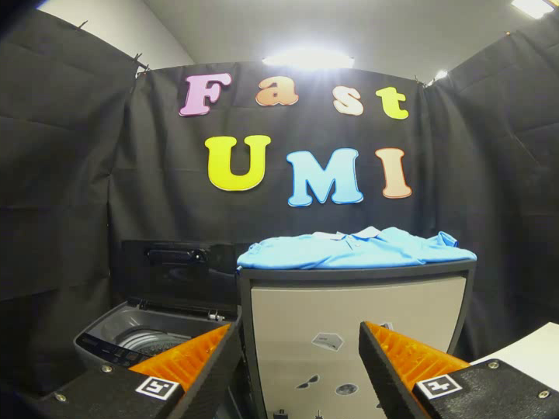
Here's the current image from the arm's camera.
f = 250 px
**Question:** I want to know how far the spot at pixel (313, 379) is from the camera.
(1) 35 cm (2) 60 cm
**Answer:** 1

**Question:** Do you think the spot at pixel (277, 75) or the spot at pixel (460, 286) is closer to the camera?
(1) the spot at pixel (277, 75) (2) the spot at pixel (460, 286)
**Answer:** 2

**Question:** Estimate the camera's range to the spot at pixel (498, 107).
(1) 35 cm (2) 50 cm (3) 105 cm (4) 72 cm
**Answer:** 4

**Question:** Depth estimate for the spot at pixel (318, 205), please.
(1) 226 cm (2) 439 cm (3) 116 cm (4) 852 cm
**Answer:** 3

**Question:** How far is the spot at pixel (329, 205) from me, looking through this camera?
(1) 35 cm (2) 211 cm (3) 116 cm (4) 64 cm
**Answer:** 3

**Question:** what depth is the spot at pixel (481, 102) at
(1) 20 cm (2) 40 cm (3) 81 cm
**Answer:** 3

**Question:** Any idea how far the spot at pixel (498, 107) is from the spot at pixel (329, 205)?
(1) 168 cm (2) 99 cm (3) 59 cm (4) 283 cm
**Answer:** 2

